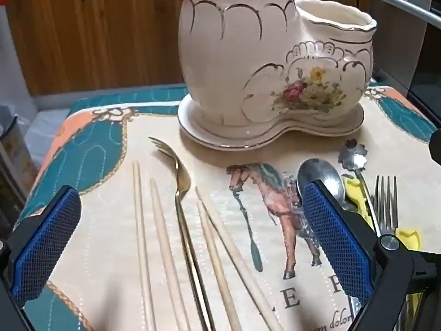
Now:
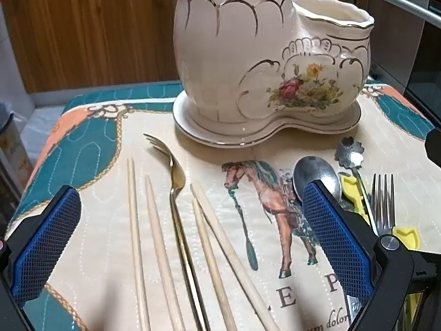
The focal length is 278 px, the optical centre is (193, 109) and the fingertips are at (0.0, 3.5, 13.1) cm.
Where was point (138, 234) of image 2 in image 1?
[143, 237]
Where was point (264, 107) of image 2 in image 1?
[268, 110]
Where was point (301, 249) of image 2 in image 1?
[305, 250]
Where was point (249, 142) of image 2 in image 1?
[253, 145]
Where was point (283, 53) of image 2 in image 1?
[287, 56]
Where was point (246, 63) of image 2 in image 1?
[250, 67]
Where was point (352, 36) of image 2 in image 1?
[355, 39]
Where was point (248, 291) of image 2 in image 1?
[252, 292]
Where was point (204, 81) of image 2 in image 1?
[209, 85]
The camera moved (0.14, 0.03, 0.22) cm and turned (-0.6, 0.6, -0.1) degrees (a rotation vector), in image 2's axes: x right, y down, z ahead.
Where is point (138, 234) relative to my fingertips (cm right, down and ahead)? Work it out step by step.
In image 1: (143, 237)
Lens distortion: too large to triangulate
Depth ≈ 17.0 cm
Right of the camera ≈ -3.7 cm
Down from the camera ≈ 8.4 cm
From the fingertips = (right, down, depth) − fingertips = (-3.7, 8.4, 17.0) − (0.0, 3.5, 13.1) = (-3.7, 4.9, 3.9) cm
Between the fingers? no
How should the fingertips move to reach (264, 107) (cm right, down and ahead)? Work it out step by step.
In image 1: (268, 110)
Lens distortion: small
Corrected for the turn = (268, 110) rotated by (0.6, -0.6, 0.1) degrees = (265, 107)
Shift in x = 265 − 264 = 1 px, too small to triangulate
Depth ≈ 20.7 cm
Right of the camera = (x − centre x) × depth / focal length = (264 − 193) × 20.7 / 278 = 5.3 cm
Down from the camera = (y − centre y) × depth / focal length = (107 − 109) × 20.7 / 278 = -0.1 cm
From the fingertips = (right, down, depth) − fingertips = (5.3, -0.1, 20.7) − (0.0, 3.5, 13.1) = (5.3, -3.6, 7.6) cm
Between the fingers? no
